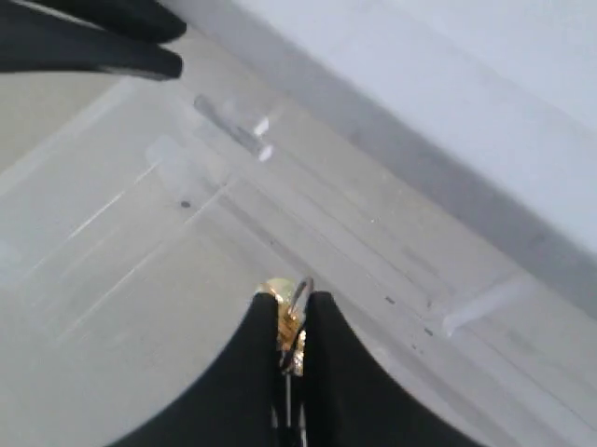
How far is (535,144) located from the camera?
0.077 metres

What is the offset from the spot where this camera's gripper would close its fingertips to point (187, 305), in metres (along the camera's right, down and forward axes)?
(-0.073, 0.036, 0.188)

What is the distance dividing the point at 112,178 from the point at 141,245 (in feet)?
0.196

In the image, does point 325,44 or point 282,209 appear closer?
point 325,44

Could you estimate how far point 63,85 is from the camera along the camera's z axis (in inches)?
14.88

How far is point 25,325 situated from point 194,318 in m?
0.112

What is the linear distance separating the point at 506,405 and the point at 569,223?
250mm

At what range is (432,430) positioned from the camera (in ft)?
0.207

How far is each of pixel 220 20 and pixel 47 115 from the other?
12.84 inches

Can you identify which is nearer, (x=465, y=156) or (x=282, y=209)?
(x=465, y=156)

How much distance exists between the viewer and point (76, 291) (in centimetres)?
31.4

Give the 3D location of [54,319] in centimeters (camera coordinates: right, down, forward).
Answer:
(-16.1, 7.7, 30.7)

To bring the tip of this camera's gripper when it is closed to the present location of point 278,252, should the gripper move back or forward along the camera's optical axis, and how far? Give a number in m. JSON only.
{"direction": "forward", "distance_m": 0.197}

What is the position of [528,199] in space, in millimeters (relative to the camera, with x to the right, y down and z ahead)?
(37, -1, 74)

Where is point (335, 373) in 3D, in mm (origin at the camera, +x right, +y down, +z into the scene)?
(7, 30, 81)

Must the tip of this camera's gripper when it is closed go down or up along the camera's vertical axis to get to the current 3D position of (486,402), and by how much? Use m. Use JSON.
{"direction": "down", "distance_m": 0.087}

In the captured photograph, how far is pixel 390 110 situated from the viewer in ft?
0.264

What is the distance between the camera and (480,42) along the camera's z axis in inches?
3.29

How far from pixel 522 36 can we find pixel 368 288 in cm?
23.9

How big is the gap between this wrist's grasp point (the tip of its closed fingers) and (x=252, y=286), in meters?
0.194

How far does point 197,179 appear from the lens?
0.339 meters

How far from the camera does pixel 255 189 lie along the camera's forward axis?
32.9 cm

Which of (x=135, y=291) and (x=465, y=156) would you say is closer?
(x=465, y=156)

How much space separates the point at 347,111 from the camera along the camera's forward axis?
0.089 meters
